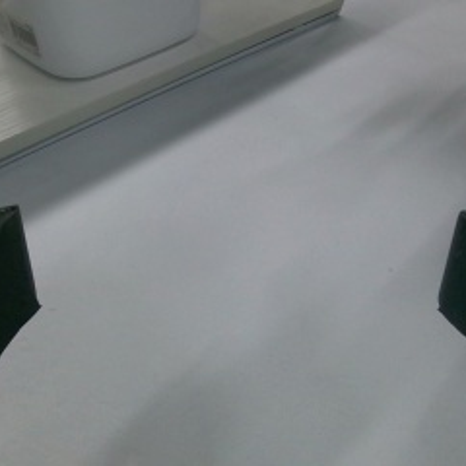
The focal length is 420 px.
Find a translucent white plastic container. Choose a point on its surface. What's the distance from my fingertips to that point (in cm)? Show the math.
Where the fingertips would meet: pixel (245, 240), depth ≈ 11.2 cm
Translucent white plastic container: pixel (80, 37), depth ≈ 22.4 cm
Forward = object depth − fingertip depth = 22.4 − 11.2 = 11.2 cm
Right of the fingertips ≈ -7.8 cm
Down from the fingertips ≈ -10.6 cm
Distance = √(forward² + right² + down²) = √(11.2² + (-7.8)² + (-10.6)²) = 17.3 cm
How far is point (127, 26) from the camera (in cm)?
24.0
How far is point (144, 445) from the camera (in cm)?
13.3
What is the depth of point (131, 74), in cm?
25.2
